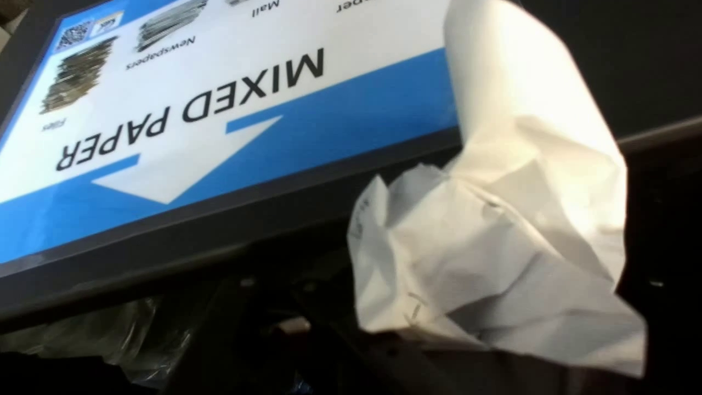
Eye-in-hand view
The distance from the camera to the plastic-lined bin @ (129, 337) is 11.6 in.
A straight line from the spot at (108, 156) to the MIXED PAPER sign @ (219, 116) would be 2.4 in long.
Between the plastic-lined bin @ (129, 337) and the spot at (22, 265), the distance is 5.7 in.
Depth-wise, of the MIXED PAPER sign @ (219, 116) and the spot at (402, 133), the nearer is the spot at (402, 133).
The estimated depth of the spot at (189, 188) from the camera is 6.2 in.
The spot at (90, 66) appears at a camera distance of 9.8 in.
